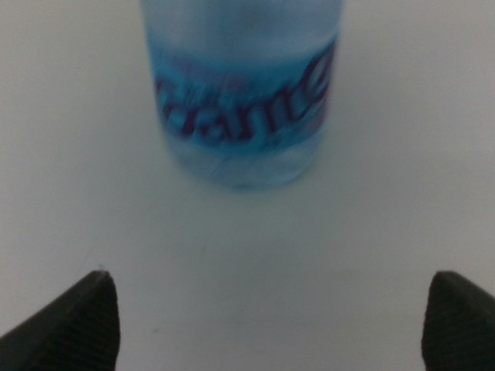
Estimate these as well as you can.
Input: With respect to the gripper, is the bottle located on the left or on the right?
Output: Going by the photo, left.
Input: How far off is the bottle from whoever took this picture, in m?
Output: It's roughly 0.157m from the lens.
